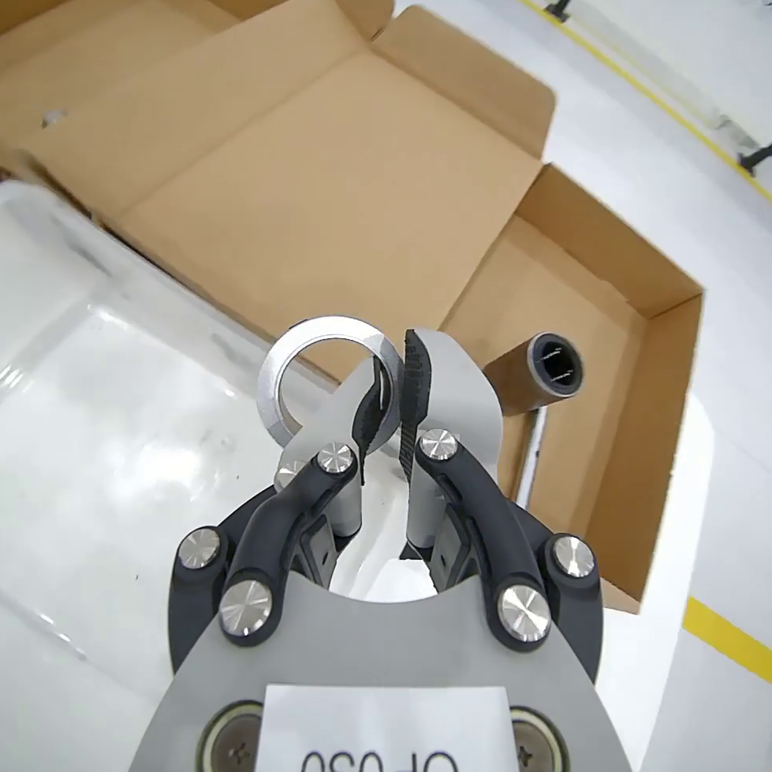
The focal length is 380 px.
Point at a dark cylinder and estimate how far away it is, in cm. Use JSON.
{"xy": [538, 372], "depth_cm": 26.8}
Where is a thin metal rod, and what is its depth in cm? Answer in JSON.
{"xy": [525, 485], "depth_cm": 29.8}
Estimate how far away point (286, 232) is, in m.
0.26
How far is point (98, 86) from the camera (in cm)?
31.9
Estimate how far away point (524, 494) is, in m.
0.29
